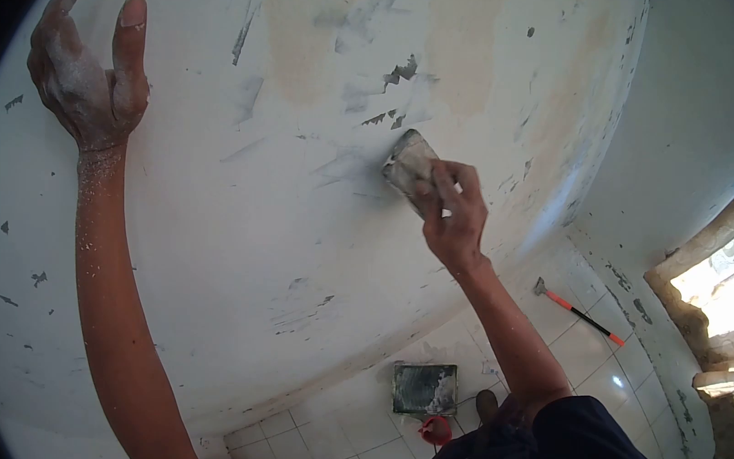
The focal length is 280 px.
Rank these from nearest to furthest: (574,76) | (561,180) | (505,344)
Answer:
(505,344) < (574,76) < (561,180)

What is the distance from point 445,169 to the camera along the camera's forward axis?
0.31 metres

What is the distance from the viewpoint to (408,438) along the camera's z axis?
1092mm

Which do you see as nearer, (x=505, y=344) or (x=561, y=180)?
(x=505, y=344)

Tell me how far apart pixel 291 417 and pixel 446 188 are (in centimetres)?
172.8

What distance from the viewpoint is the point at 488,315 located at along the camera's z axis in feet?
1.08

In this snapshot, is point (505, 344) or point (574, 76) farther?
point (574, 76)

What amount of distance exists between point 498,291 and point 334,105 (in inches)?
11.57

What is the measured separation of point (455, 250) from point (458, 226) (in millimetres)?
34

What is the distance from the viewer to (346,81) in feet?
0.79

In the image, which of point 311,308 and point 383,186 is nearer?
point 383,186

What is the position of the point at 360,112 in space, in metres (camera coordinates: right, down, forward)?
(-0.008, -0.121, 0.275)

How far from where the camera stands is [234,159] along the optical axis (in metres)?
0.24

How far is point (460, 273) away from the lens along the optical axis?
0.34 meters

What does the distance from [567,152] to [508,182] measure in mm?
247

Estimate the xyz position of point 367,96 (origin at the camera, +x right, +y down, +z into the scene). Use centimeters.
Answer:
(-0.1, -13.5, 26.3)

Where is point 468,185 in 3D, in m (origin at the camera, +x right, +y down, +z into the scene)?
(0.116, -0.052, 0.307)

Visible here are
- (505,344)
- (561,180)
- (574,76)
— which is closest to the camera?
(505,344)

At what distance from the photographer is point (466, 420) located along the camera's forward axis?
1094 mm

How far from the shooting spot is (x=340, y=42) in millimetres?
206

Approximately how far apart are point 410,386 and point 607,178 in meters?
1.34

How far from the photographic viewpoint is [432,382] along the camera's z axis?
4.090ft

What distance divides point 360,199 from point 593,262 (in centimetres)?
149.9
